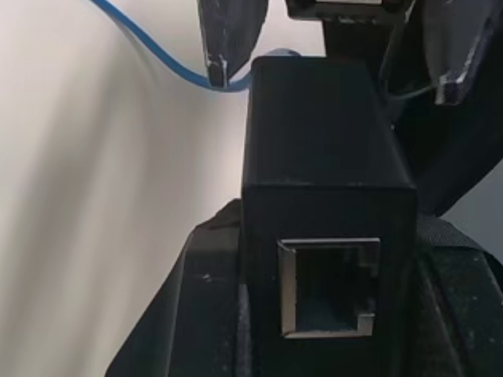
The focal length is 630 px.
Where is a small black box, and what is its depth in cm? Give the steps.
Location: (328, 267)
Edges: (246, 289), (404, 289)
Size in the image = 404 − 246 = 158 px
Actual size ≈ 1.9 cm
Depth = focal length × actual size / size in the image = 630 × 1.9 / 158 = 7.6 cm
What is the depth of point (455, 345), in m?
0.063
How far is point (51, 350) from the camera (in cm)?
19.2
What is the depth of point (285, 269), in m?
0.073
